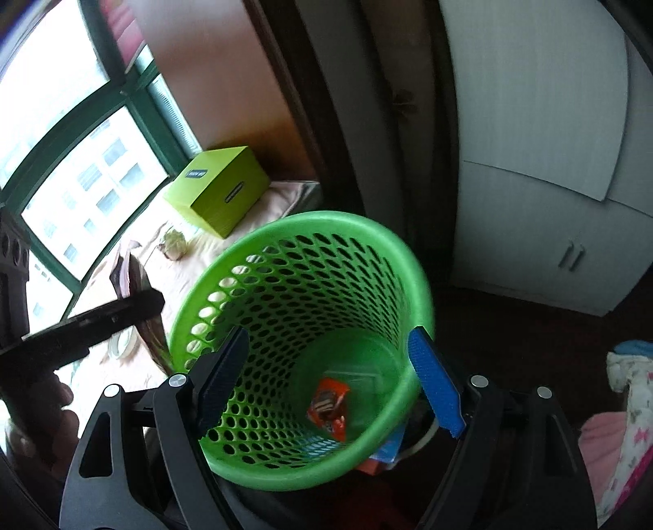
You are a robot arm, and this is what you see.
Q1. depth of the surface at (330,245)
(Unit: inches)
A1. roughly 11.3 inches

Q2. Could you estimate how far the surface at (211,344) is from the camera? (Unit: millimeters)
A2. roughly 277 millimeters

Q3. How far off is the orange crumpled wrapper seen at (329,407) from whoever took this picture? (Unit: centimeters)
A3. roughly 30.6 centimeters

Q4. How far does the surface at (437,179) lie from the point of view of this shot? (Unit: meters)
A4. roughly 0.640 meters

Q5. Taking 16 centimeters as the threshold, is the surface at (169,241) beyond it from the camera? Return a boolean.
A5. true

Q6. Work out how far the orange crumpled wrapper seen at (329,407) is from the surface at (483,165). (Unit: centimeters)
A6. roughly 53.7 centimeters

